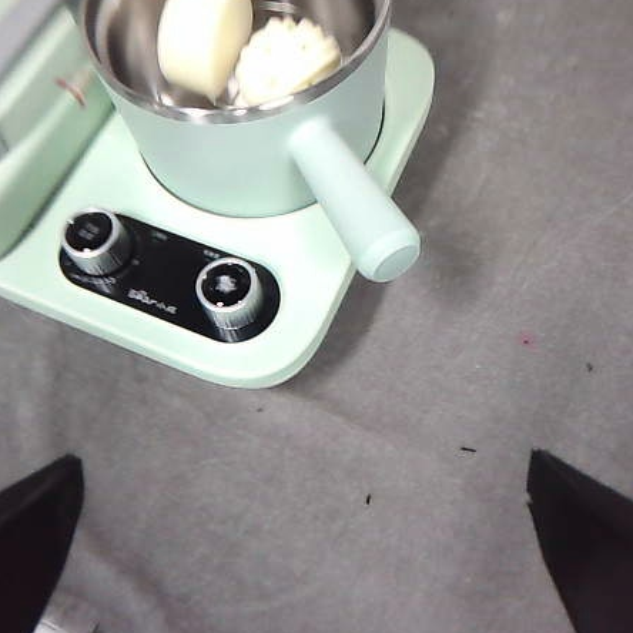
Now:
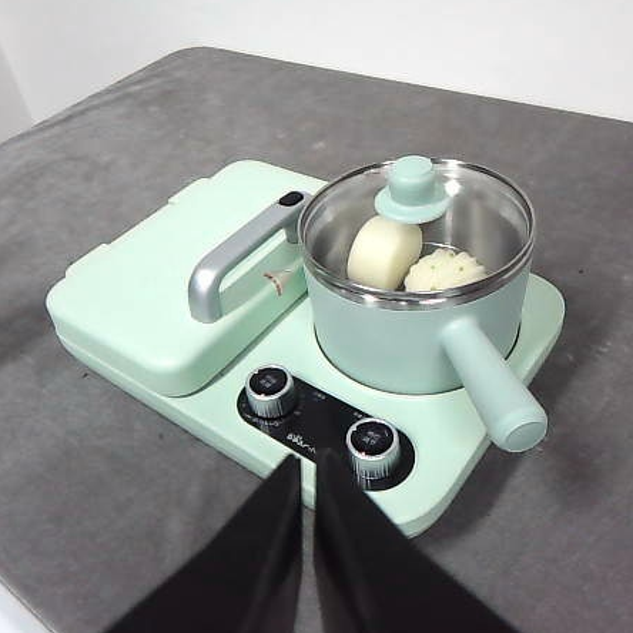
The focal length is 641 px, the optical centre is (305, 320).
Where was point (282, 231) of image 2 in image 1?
[65, 11]
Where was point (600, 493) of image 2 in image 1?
[482, 286]
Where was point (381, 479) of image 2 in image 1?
[246, 327]
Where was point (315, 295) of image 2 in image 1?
[125, 112]
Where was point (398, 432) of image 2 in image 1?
[256, 270]
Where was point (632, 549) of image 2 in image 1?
[515, 340]
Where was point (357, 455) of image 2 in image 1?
[211, 308]
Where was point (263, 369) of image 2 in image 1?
[79, 217]
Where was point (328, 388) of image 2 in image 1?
[168, 224]
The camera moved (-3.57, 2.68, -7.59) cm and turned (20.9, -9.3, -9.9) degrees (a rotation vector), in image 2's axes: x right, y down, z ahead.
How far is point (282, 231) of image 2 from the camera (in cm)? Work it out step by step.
In image 1: (65, 11)
Lens distortion: small
Corrected for the turn = (65, 11) rotated by (-20.9, 9.3, 9.9) degrees = (226, 249)
Shift in x = 226 - 282 = -56 px
Pixels from centre = 226 - 305 = -79 px
Depth = (focal length * move right - pixels from centre * move ahead) / shift = (641 * (-3.57) - (-79) * (-7.59)) / (-56) = (-2288.37 - 599.61) / (-56) = -2887.98 / (-56) = 51.6 cm
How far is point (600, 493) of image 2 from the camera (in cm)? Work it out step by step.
In image 1: (482, 286)
Lens distortion: small
Corrected for the turn = (482, 286) rotated by (-20.9, 9.3, 9.9) degrees = (598, 578)
Shift in y = 578 - 493 = 85 px
Pixels from centre = 578 - 320 = 258 px
Depth = (focal length * move down - pixels from centre * move ahead) / shift = (641 * 2.68 - 258 * (-7.59)) / 85 = (1717.88 - (-1958.22)) / 85 = 3676.1 / 85 = 43.2 cm
